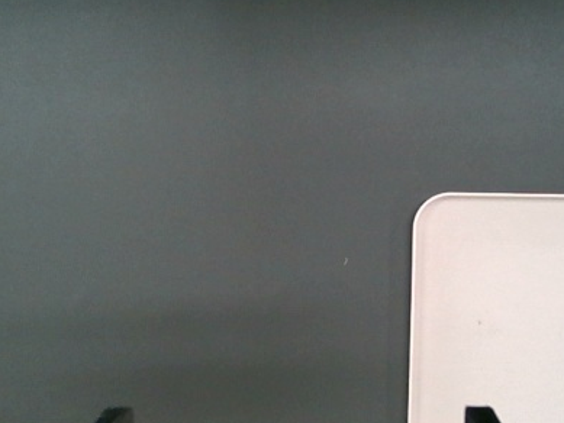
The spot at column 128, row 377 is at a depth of 0.58 metres.
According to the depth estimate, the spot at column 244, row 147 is 0.54 metres from the camera.
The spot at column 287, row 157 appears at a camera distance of 0.54 metres.
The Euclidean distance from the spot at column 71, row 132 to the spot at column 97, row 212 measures 0.08 metres.
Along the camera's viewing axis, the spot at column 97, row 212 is 0.57 metres out.
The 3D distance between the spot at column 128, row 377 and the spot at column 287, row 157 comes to 0.28 metres.
